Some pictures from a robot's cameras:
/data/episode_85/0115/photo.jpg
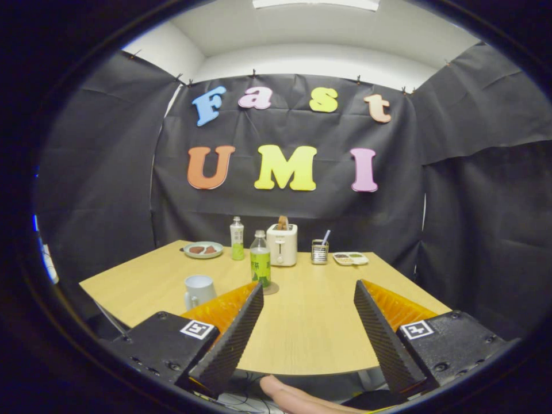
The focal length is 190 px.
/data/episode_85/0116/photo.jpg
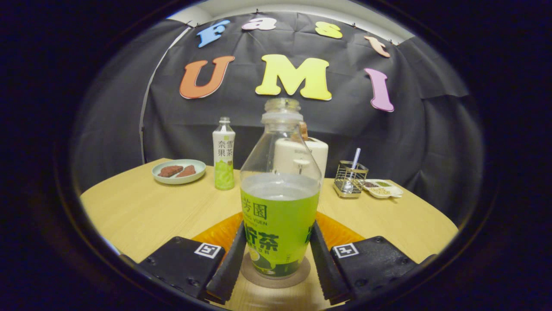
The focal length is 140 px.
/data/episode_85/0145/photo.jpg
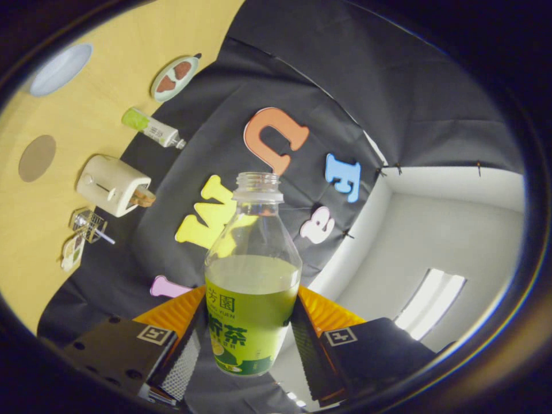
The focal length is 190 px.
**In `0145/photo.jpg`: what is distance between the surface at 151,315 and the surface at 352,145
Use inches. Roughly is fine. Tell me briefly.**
Looks like 50 inches.

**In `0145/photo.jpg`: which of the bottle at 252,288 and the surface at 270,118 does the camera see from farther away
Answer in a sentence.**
The surface at 270,118 is more distant.

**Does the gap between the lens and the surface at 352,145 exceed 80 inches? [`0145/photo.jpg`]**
no

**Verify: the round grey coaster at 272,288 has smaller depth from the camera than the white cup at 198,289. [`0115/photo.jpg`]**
no

